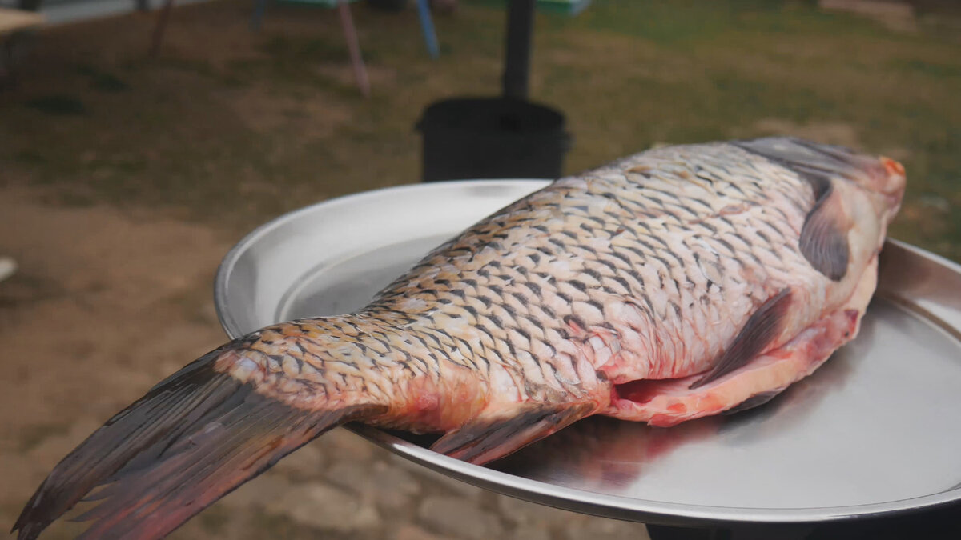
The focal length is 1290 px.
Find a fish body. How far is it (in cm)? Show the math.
Pixel: (525, 326)
Endpoints: (14, 527), (895, 205)
Span in pixels = √((895 − 14)² + (527 − 205)²) = 938 px
Physical span ≈ 45.0 cm
Distance from the camera = focal length × physical span ÷ span in pixels = 1290 × 45.0 ÷ 938 = 61.9 cm
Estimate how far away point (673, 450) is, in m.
0.596
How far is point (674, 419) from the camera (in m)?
0.609
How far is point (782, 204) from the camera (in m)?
0.698
